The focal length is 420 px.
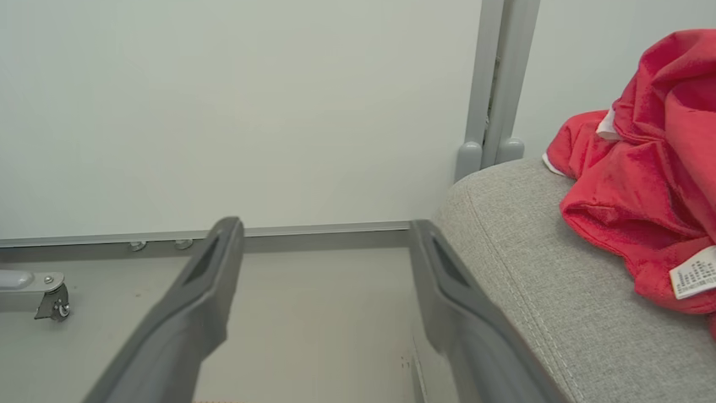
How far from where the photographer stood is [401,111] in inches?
27.02

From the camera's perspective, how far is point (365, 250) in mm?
849

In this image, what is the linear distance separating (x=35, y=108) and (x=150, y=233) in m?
0.298

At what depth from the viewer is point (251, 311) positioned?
28.33 inches

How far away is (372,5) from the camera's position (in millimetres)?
596

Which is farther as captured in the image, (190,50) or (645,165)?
(190,50)

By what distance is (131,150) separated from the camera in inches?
26.81

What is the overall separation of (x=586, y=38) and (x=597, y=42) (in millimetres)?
20

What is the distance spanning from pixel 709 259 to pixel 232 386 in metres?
0.573

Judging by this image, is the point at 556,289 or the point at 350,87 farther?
the point at 350,87

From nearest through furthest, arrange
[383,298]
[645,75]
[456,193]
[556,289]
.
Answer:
[556,289] → [645,75] → [456,193] → [383,298]

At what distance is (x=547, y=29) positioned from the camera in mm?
636

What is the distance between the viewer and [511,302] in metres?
0.315

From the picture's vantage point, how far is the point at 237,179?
2.393 feet

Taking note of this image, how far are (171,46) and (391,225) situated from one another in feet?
1.628

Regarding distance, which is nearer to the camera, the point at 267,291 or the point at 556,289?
the point at 556,289

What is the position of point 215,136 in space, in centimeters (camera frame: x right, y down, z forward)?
(-24.2, -11.1, 68.2)

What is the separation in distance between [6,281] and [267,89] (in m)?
0.578

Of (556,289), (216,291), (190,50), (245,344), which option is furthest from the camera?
(245,344)

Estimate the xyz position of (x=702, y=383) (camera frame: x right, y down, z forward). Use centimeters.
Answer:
(17.9, 9.6, 23.0)

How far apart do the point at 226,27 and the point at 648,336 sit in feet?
1.957

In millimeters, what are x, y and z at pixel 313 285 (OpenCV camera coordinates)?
(-84, 157, 772)

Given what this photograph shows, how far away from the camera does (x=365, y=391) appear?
59.9cm
